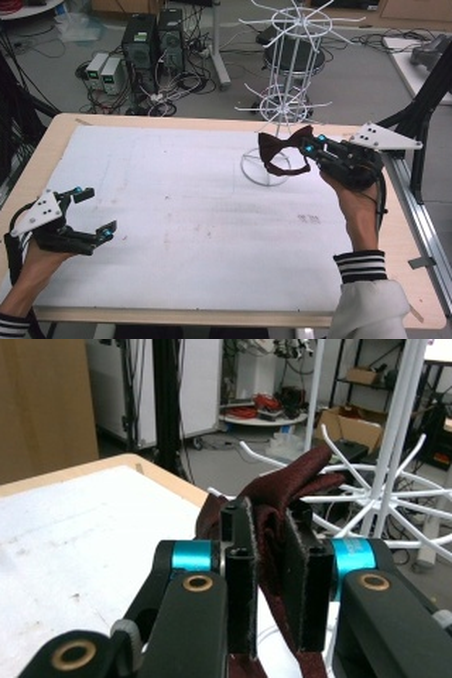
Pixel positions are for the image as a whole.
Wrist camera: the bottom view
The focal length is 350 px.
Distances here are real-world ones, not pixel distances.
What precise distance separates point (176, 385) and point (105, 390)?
1.159 metres

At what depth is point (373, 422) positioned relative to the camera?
2.655m

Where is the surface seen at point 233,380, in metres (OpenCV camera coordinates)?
(0.076, -1.183, 3.271)

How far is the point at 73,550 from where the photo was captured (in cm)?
48.6

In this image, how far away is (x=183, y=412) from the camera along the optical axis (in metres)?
2.578

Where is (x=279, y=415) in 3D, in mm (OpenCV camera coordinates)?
(473, -815, 3120)

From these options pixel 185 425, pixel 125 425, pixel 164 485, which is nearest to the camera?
pixel 164 485

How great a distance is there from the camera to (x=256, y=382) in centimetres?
317.0

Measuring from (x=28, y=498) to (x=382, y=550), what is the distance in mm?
647

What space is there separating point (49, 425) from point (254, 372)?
186.0 centimetres

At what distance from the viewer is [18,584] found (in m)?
0.422

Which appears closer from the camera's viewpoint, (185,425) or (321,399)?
(185,425)

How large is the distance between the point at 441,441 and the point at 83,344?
95.97 inches

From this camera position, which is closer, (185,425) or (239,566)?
(239,566)

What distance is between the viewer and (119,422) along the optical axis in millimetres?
2446

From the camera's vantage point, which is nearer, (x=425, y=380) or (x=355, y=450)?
(x=355, y=450)

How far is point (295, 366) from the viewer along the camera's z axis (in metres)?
3.402

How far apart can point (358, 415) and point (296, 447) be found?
522 mm

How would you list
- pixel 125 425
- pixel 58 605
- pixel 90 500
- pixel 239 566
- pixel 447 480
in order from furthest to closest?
pixel 125 425
pixel 447 480
pixel 90 500
pixel 58 605
pixel 239 566

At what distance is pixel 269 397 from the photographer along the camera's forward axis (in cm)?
310.1

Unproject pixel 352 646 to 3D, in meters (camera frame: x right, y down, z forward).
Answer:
(0.025, 0.028, 0.070)

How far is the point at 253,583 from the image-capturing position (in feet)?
0.260

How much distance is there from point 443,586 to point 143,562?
1.512 metres
